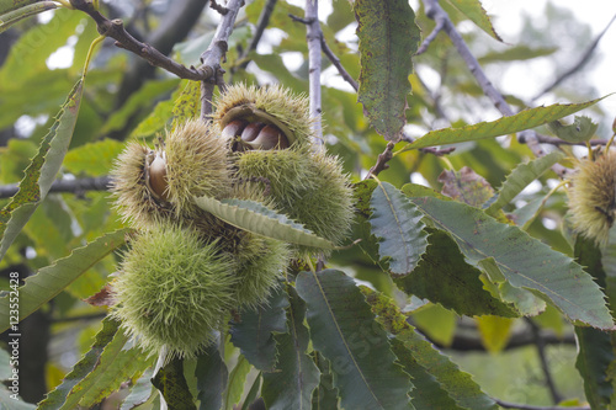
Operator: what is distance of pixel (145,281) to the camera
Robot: approximately 14.1 inches
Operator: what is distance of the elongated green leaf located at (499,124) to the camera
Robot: approximately 16.0 inches
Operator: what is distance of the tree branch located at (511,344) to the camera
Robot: approximately 32.5 inches
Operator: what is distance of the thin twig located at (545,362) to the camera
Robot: approximately 28.7 inches
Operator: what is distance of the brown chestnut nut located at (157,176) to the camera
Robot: approximately 14.5 inches
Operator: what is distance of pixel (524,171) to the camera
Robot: approximately 18.0 inches
